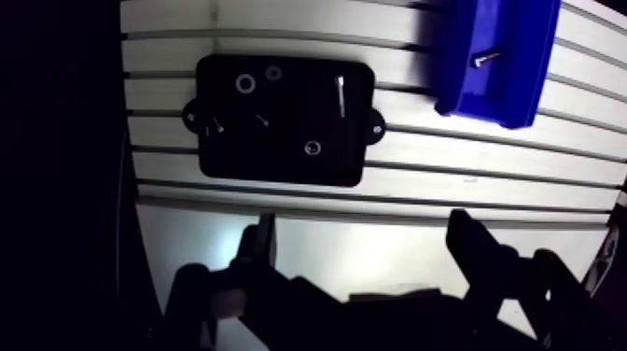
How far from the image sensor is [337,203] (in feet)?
1.549

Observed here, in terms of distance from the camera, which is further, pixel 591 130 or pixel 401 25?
pixel 591 130

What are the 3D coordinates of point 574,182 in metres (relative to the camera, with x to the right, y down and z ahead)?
(0.437, 0.005, 0.447)

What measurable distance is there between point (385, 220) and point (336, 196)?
0.252 ft

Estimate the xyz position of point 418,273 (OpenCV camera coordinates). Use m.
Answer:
(0.180, 0.143, 0.512)

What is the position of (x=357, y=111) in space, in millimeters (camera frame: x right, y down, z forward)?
(67, -78, 405)

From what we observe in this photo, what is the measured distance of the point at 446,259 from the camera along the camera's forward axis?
1.634 ft

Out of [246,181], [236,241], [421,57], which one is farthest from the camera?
[236,241]

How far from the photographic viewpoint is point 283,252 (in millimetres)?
500

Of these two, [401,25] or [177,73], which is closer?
[401,25]

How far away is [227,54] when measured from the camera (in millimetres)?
386

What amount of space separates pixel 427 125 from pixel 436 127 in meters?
0.012

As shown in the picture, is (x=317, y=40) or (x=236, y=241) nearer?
(x=317, y=40)

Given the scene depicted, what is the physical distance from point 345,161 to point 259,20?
0.642 ft

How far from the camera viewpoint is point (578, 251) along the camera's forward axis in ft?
1.600

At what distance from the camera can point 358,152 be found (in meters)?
0.425

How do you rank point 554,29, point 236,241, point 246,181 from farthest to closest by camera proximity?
point 236,241 > point 246,181 > point 554,29

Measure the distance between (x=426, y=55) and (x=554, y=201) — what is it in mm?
319

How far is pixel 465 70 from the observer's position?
1.025 feet

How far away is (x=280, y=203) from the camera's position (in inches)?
18.77

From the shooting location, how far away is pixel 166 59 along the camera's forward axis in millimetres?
390

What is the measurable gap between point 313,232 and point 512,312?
424 millimetres

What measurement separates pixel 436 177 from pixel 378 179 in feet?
0.260
